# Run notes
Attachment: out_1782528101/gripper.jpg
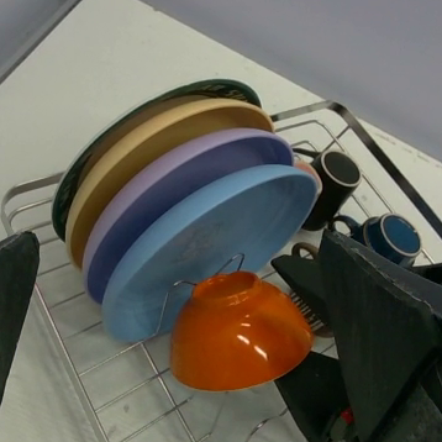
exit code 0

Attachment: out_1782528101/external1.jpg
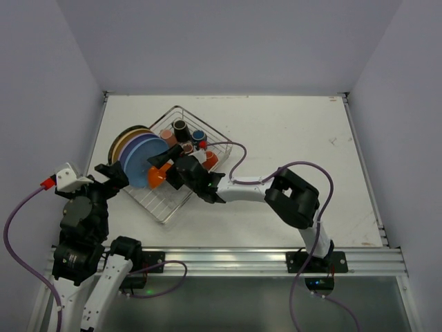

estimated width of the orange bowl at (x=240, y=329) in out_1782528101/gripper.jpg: 0.105 metres.
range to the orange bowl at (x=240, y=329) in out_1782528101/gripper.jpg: 0.347 metres.
